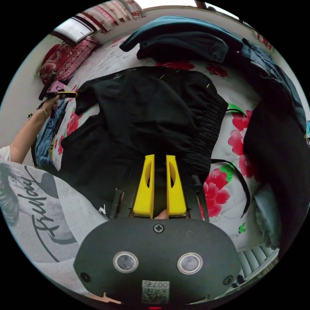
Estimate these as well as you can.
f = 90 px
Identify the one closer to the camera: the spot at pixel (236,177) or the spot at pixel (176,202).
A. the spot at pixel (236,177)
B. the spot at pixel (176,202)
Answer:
B
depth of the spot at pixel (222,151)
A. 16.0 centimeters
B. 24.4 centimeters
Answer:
A
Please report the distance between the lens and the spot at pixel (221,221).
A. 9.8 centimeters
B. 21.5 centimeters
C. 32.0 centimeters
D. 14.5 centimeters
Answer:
D
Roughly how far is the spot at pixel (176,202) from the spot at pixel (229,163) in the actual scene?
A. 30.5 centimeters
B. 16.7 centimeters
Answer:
B
